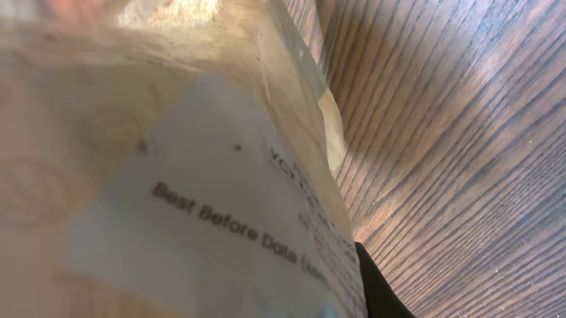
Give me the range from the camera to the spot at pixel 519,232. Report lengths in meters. The depth is 0.174 meters.
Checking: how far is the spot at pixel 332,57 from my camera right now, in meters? 0.212 meters, roughly.
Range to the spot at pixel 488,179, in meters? Roughly 0.175 meters from the viewpoint.
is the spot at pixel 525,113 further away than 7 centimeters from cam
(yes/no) Yes
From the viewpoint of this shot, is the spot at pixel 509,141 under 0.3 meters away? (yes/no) Yes
